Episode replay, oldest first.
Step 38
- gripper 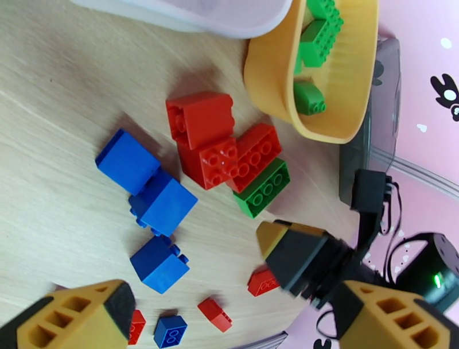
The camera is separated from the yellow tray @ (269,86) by 169 millimeters.
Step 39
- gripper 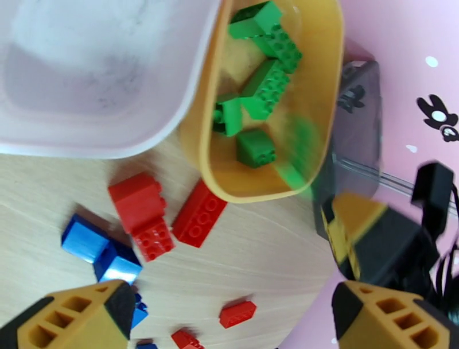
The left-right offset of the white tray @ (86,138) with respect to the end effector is 89 millimeters to the left.
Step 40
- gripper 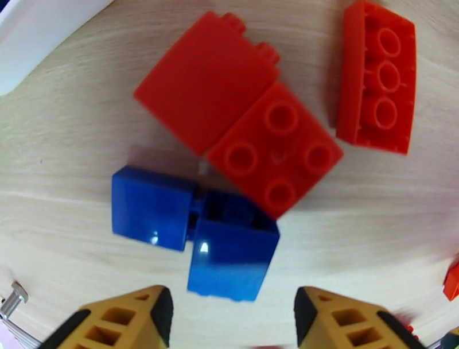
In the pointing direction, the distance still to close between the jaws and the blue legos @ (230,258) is 9 millimeters.
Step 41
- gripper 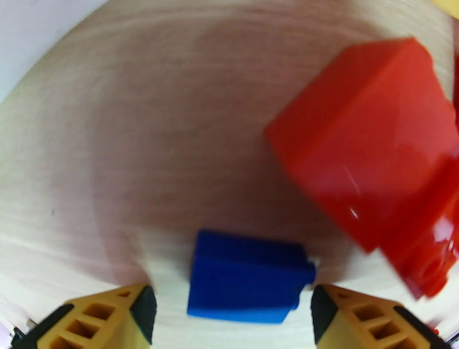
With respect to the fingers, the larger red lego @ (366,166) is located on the right.
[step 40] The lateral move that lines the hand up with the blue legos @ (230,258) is 3 millimeters to the left.
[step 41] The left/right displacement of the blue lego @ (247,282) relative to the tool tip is 3 millimeters to the right.
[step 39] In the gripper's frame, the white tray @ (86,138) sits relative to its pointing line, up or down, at 49 millimeters up.
